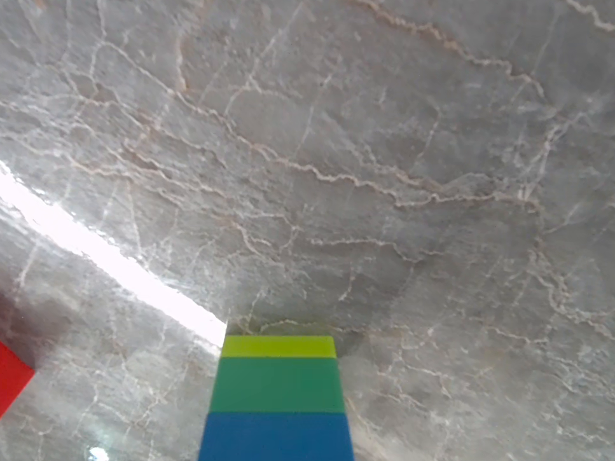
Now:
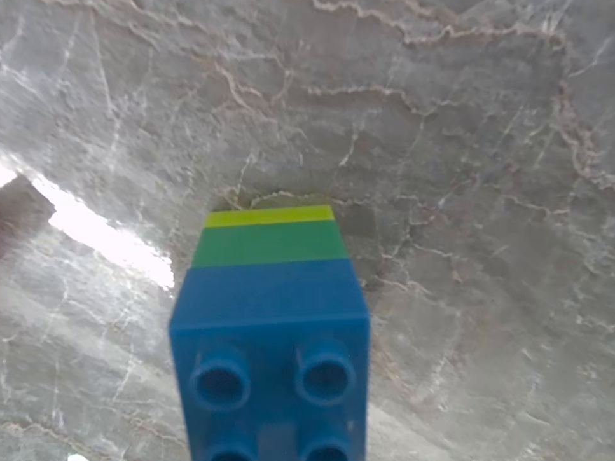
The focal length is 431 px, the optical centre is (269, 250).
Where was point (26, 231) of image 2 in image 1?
[64, 346]
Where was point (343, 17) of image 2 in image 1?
[342, 186]
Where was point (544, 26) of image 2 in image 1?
[519, 194]
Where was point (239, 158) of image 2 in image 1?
[250, 293]
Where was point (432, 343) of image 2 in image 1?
[424, 446]
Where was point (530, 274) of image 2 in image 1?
[513, 391]
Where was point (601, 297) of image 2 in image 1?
[580, 412]
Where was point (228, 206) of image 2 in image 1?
[240, 331]
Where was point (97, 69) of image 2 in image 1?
[130, 224]
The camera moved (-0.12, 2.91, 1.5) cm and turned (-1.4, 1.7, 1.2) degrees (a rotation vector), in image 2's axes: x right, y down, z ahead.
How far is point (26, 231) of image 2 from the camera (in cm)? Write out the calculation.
Same point in image 1: (64, 346)
Lens distortion: small
With the camera's turn undone = (64, 346) rotated by (1.4, -1.7, -1.2) degrees = (51, 341)
Disparity in y = 341 − 231 = 110 px
Pixels from centre = 341 − 250 = 91 px
Depth = (focal length × move down − pixels from centre × move ahead) / disparity = (431 × 2.91 − 91 × 1.5) / 110 = (1254.21 − 136.5) / 110 = 1117.71 / 110 = 10.2 cm
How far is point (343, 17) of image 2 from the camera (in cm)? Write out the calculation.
Same point in image 1: (342, 186)
Lens distortion: small, but non-square pixels can throw off triangulation
Estimated depth ≈ 9.3 cm
